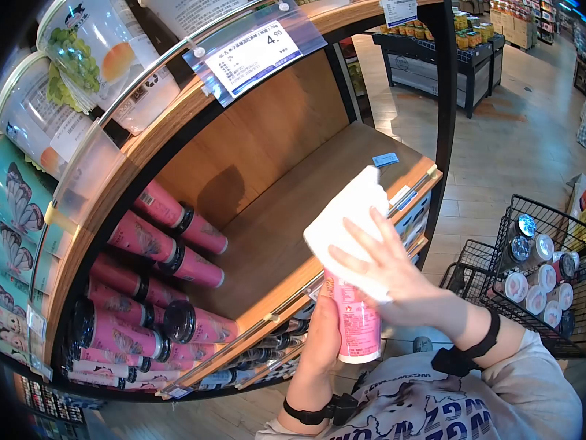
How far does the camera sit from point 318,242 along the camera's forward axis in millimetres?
244

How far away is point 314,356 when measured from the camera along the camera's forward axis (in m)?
0.239

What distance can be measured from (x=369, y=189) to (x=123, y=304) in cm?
52.2

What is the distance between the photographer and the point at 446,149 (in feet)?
1.364

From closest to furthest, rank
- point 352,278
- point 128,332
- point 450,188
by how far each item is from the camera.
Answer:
point 352,278, point 128,332, point 450,188

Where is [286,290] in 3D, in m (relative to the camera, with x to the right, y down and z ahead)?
(-0.016, 0.159, 0.496)

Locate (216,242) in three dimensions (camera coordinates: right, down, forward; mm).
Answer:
(-214, 63, 601)

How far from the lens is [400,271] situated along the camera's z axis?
0.225 metres

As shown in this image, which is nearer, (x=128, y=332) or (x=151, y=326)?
(x=128, y=332)

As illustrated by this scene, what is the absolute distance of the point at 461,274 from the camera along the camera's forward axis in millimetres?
1140

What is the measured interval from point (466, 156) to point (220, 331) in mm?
2540

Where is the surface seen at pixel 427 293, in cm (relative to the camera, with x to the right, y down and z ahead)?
(15.5, 8.5, 21.7)

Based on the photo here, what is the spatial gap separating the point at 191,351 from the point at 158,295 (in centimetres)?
18.4

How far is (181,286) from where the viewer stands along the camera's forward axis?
24.77 inches

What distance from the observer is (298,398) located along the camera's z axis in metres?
0.253

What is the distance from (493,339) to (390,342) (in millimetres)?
1305

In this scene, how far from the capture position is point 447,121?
34.5cm

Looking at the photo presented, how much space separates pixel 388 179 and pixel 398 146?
0.123 m

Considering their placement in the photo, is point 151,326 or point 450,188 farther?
point 450,188

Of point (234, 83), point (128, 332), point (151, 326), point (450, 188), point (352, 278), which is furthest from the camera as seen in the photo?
point (450, 188)

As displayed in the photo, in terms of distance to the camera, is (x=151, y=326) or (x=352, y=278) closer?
(x=352, y=278)

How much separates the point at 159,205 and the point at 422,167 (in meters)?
0.637

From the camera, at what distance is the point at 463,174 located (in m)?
1.654
